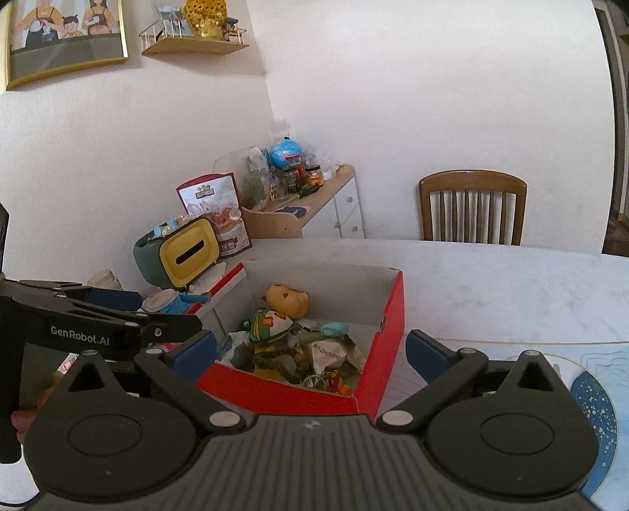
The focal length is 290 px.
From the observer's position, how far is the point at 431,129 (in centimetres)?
105.1

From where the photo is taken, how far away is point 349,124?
1.19 meters

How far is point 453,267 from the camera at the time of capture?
1.779 feet

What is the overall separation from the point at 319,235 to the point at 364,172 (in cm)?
50.4

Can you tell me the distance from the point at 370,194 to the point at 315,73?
616 mm

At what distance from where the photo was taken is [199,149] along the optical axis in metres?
0.91

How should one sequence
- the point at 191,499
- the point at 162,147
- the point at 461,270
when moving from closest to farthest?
the point at 191,499 < the point at 461,270 < the point at 162,147

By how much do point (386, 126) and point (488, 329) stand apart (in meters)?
1.00

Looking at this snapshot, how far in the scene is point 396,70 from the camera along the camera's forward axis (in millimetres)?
974

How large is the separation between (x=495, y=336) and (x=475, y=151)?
37.50 inches

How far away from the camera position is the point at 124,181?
66.5 centimetres

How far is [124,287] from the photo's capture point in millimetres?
688

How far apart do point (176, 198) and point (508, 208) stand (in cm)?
122.3

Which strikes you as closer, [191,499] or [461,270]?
[191,499]

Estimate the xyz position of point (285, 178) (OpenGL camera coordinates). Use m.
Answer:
(-0.099, 0.327, -1.116)

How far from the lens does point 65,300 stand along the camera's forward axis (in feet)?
0.41

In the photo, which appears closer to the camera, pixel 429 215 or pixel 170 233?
pixel 170 233

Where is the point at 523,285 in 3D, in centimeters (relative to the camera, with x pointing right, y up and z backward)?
(39.1, -4.2, -43.9)

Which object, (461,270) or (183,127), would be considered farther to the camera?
(183,127)

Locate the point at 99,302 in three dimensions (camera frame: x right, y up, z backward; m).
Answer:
(-0.187, -0.036, -0.210)

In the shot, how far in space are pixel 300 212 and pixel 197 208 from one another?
0.32 meters

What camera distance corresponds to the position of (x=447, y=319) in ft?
1.40

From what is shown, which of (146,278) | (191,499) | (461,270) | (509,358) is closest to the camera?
(191,499)
